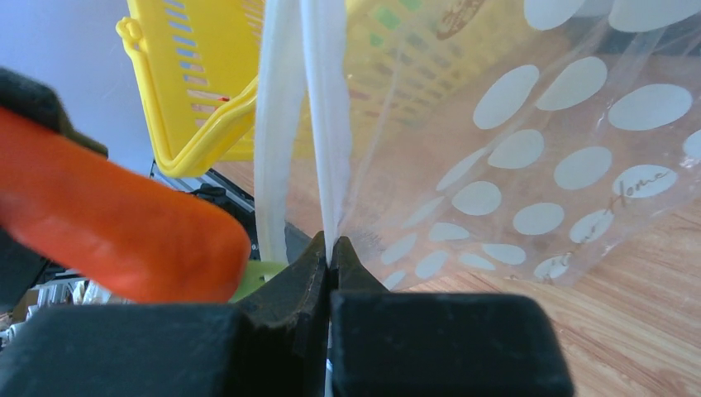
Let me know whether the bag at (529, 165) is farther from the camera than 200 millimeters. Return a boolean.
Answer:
true
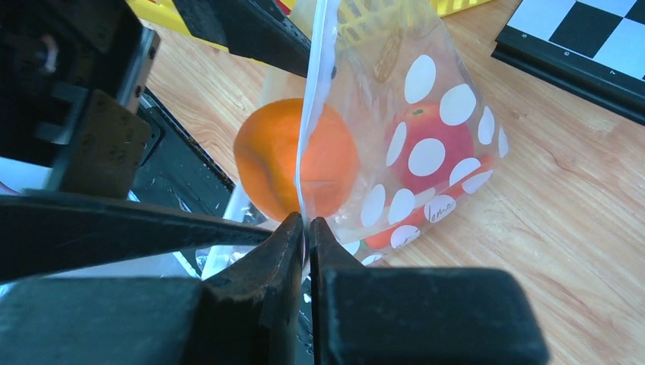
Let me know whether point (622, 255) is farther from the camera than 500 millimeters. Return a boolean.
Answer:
false
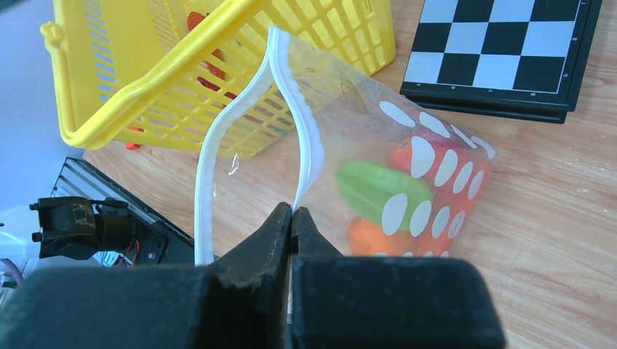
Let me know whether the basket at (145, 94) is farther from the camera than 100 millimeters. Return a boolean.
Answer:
true
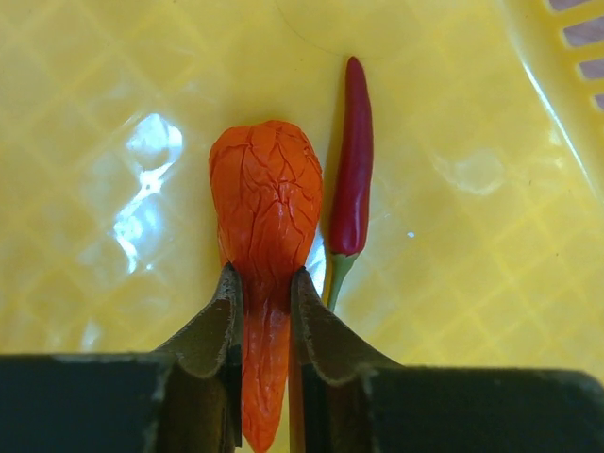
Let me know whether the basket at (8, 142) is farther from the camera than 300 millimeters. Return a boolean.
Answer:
false
